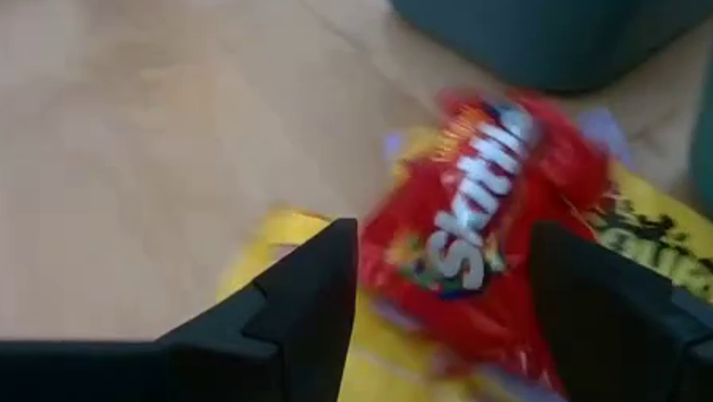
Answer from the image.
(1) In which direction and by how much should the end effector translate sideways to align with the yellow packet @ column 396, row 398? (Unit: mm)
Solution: left: 10 millimetres
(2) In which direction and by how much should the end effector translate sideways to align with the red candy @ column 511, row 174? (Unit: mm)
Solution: right: 18 millimetres
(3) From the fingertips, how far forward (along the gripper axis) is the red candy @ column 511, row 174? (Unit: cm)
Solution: 2 centimetres
